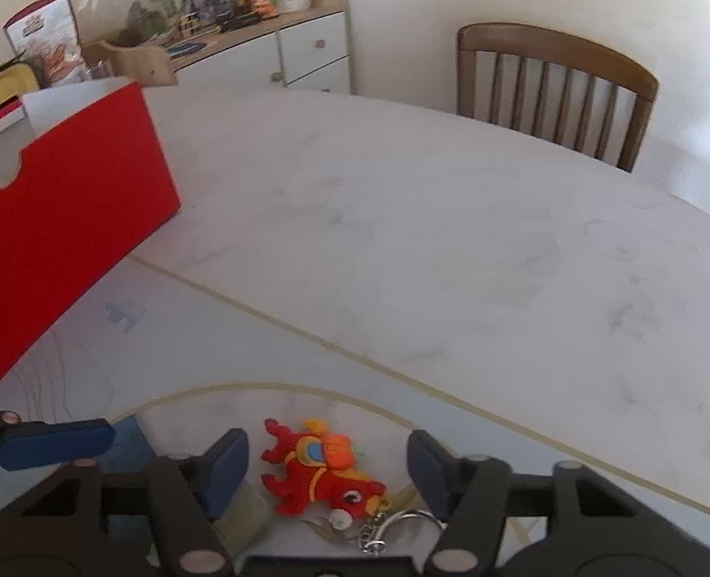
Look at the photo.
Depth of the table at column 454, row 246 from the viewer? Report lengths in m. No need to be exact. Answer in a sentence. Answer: From where the picture was taken, the table at column 454, row 246 is about 0.26 m away.
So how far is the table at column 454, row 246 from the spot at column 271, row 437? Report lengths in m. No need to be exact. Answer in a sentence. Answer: Measured in 3D, the distance from the table at column 454, row 246 to the spot at column 271, row 437 is 0.16 m.
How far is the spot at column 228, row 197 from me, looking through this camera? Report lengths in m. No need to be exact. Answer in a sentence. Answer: The camera is separated from the spot at column 228, row 197 by 0.32 m.
